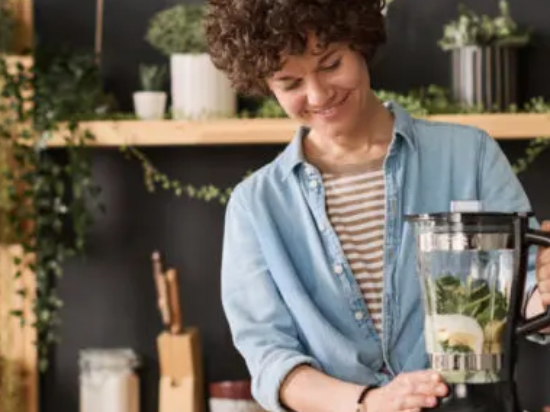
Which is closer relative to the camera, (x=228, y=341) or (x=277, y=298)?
(x=277, y=298)

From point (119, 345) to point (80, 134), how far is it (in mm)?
635

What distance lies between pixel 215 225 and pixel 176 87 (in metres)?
0.42

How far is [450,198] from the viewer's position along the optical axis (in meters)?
2.33

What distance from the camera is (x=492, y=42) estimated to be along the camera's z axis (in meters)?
3.79

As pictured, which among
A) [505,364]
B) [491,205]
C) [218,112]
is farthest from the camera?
[218,112]

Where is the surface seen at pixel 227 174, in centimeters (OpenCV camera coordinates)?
(-13, -8, 411)

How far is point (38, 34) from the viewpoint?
13.7 ft

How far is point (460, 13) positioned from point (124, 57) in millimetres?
905

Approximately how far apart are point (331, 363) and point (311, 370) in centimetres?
8

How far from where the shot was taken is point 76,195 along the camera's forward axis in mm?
4069

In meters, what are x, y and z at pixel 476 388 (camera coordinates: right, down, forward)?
(0.24, 0.21, 1.82)

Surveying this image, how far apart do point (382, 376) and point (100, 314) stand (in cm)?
198

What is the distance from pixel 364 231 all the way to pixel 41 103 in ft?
5.75

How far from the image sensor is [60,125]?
389cm

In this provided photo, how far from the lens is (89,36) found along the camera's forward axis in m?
4.16

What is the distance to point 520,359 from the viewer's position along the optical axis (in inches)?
155

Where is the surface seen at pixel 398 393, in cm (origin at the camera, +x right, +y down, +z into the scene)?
(15, 23, 191)

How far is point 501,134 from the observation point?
366cm

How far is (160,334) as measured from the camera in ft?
13.5

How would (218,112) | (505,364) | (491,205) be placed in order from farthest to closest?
(218,112)
(491,205)
(505,364)

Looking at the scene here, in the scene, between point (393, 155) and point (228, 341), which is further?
point (228, 341)

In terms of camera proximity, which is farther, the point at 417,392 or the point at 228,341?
the point at 228,341
